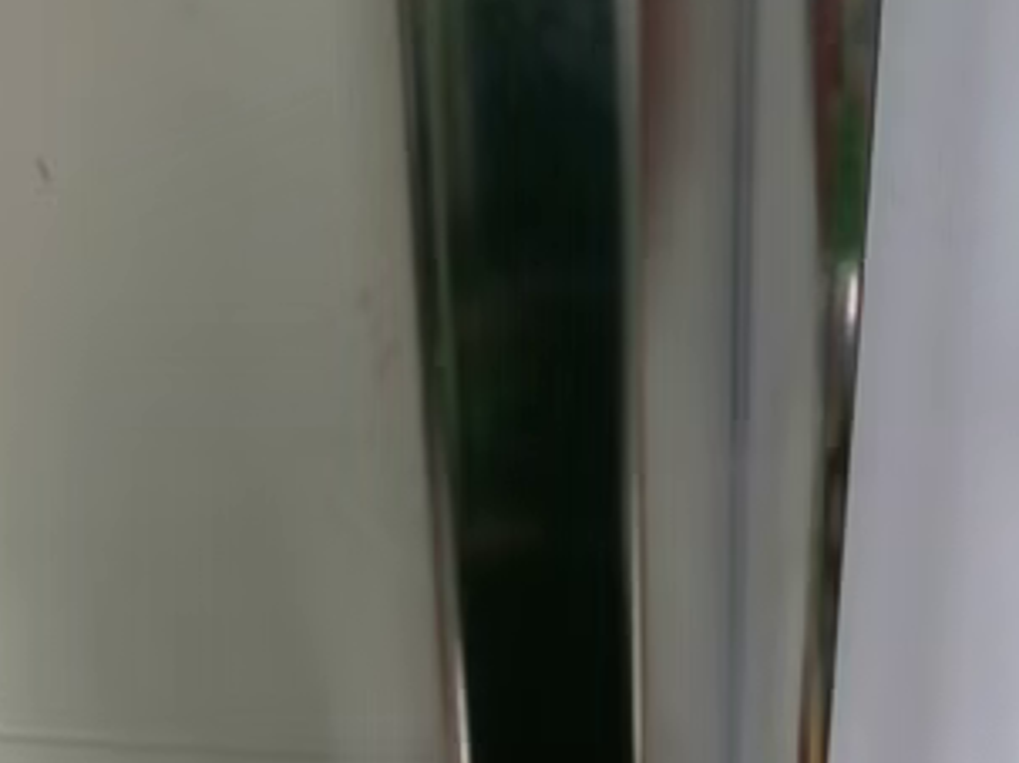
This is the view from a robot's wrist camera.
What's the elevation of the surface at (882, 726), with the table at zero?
around 0.0 cm

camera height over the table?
around 9.5 cm

